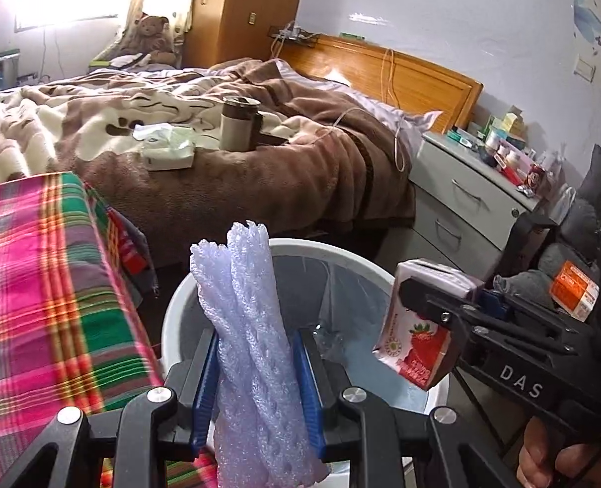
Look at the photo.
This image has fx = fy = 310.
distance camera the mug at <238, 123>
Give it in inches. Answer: About 24.7 in.
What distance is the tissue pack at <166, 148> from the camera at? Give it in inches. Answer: About 19.8 in.
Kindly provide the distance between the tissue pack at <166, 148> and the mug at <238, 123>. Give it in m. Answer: About 0.187 m.
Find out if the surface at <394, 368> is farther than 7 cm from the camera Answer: Yes.
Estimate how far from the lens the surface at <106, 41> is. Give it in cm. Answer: About 165.4 cm.
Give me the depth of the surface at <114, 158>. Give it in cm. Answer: About 49.2 cm.
